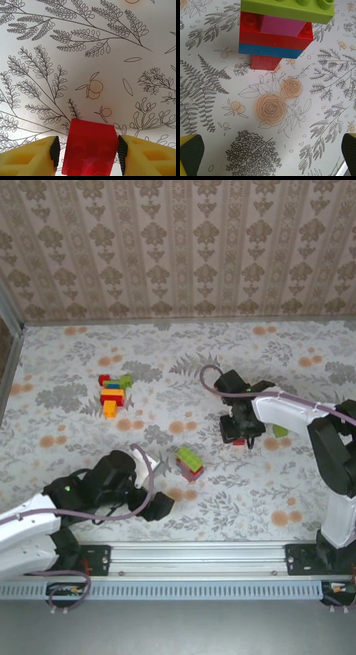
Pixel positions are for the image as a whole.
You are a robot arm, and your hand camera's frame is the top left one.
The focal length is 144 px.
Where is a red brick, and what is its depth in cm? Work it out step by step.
Pixel: (90, 146)
Edge pixels: (66, 146), (115, 155)
Span in pixels = sqrt((115 - 66)^2 + (155 - 146)^2) = 50 px
Actual span: about 3.0 cm
Depth = focal length * actual span / span in pixels = 144 * 3.0 / 50 = 8.6 cm
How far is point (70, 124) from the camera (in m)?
0.097
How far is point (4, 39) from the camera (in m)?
0.090
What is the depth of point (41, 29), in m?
0.088
